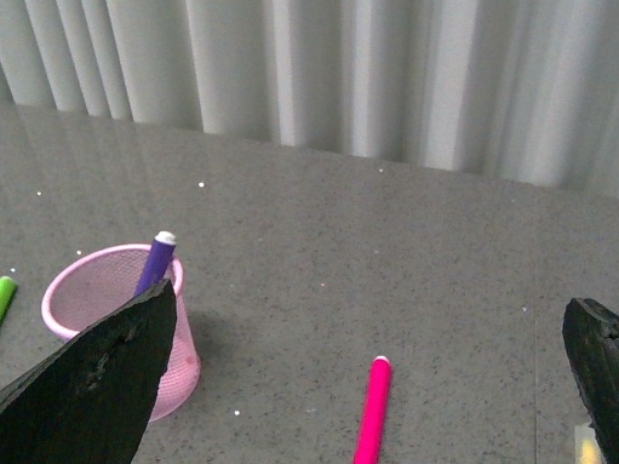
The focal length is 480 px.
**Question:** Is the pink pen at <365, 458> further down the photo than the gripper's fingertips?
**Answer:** yes

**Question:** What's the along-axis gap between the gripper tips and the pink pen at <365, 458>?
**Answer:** 0.109 m

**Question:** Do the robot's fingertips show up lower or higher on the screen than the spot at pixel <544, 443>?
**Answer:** higher

